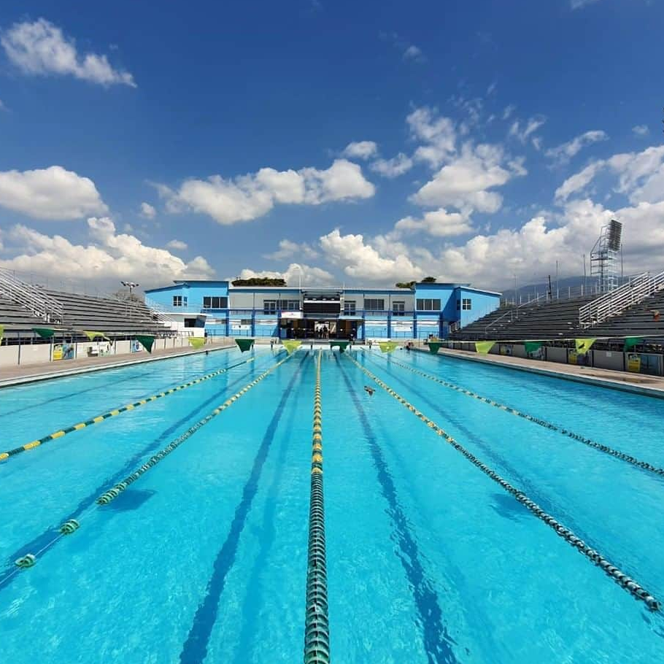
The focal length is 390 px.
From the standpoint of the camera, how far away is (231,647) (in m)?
3.08

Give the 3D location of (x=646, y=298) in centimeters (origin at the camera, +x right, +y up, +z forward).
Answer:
(1834, 190, 2382)

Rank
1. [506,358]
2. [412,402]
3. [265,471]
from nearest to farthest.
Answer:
[265,471] → [412,402] → [506,358]

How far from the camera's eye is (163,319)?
131 ft

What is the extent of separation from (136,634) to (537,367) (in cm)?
1930

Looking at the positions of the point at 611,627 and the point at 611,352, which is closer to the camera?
the point at 611,627

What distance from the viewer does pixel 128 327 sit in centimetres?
2865

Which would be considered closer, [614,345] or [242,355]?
[614,345]

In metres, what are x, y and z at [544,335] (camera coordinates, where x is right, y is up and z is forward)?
(13.76, -0.26, 26.16)

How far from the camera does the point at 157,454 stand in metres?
6.90

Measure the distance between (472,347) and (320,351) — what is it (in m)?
12.6

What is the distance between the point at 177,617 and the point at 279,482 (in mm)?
2936

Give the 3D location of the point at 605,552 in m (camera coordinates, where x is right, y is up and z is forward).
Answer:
(3.01, -2.45, 4.48)

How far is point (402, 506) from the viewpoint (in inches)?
217

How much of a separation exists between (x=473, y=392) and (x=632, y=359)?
26.5ft

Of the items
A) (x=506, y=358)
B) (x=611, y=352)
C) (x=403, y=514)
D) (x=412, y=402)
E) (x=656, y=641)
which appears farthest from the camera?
(x=506, y=358)

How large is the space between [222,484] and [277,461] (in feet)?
4.28

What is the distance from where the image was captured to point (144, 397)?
12155mm

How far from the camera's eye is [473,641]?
322 centimetres

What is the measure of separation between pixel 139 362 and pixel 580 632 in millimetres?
21135

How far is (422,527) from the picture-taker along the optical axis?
4988mm

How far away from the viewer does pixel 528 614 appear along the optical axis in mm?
3517

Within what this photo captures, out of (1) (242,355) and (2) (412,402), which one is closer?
(2) (412,402)
